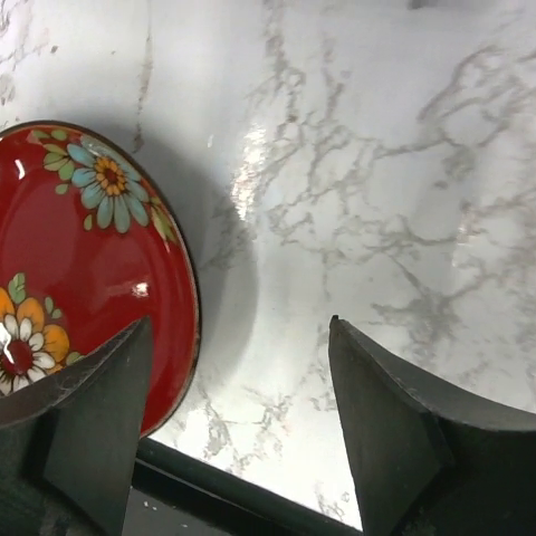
Q: how far to the red floral plate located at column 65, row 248 from the fingertips
(Unit: centimetres) Roughly is fine.
A: 12
